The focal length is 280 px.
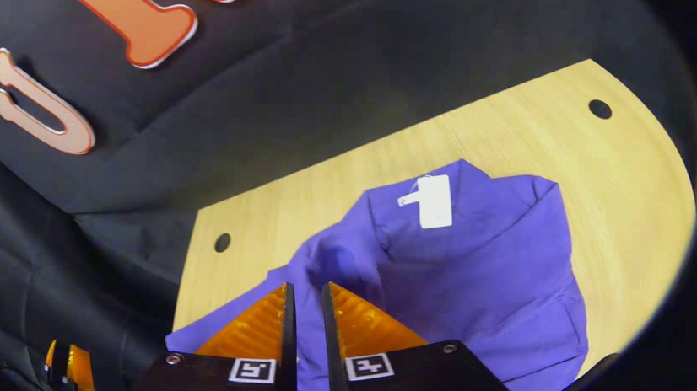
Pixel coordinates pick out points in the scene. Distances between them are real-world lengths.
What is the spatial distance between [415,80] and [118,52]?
1.450 ft

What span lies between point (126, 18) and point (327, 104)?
332 mm

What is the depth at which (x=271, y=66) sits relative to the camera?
1.013ft

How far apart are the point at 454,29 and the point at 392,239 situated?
0.364 metres

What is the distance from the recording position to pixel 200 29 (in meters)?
0.221

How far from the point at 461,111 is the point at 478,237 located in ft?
0.962

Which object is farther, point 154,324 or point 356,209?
point 154,324

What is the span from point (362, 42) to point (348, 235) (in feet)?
1.068

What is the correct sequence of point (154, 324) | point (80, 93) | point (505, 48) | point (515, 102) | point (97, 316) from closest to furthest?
point (80, 93), point (505, 48), point (515, 102), point (97, 316), point (154, 324)

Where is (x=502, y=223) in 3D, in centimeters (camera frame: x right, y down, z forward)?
(22.1, 4.9, 34.0)

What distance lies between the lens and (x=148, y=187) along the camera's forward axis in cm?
50.8

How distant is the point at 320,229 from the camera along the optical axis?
1.592ft

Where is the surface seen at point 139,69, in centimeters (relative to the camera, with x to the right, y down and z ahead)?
(-26.9, -18.9, 24.1)

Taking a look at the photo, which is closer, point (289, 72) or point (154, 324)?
point (289, 72)

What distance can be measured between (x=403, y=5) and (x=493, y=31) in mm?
167

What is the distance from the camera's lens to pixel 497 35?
0.309 meters

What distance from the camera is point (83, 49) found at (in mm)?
169

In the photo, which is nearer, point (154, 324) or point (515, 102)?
point (515, 102)

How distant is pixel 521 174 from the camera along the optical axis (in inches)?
14.25

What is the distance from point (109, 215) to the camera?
576 millimetres

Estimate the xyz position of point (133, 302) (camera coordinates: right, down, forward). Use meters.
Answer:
(-0.768, 0.492, 0.706)

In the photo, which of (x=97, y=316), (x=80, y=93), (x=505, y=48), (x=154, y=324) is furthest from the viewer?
(x=154, y=324)

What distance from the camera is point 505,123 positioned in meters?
0.429
